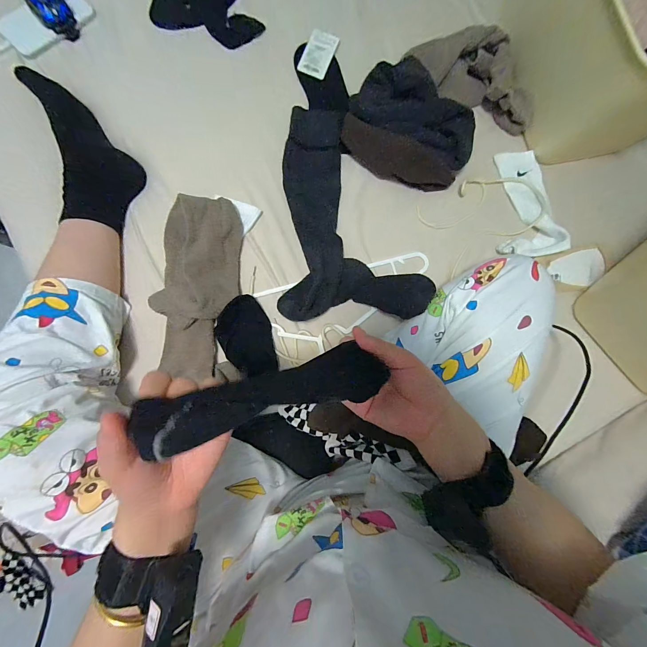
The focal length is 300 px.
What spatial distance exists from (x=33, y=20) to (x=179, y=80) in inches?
9.54

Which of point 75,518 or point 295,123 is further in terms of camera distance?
point 295,123

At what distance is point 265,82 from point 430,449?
634 millimetres

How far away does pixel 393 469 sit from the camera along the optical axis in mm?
402

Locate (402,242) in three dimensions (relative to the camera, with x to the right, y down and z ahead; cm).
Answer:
(14.2, -14.6, 54.5)

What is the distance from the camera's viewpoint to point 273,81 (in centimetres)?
53.7

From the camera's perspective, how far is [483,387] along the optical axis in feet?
1.289

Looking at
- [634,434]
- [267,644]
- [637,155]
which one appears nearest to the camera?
[267,644]

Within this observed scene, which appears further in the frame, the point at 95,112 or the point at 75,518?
the point at 95,112

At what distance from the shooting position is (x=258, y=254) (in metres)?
0.515

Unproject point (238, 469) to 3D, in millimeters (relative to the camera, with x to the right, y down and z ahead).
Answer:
(-118, 203, 422)

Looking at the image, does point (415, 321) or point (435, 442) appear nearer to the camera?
point (435, 442)

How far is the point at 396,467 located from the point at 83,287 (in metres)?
0.498

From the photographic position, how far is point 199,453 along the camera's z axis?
0.251 metres

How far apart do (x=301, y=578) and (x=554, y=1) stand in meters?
0.794

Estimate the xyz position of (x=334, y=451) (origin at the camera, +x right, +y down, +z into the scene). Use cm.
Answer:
(1.7, 19.7, 46.9)

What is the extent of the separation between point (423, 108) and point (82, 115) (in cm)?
57.6

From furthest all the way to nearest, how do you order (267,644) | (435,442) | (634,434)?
(634,434) → (435,442) → (267,644)

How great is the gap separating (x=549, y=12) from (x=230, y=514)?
2.787 feet

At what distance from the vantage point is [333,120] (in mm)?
537

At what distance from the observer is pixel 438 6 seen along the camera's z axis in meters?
0.570

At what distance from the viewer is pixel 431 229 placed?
549 millimetres

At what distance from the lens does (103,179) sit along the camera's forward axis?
52.3 cm
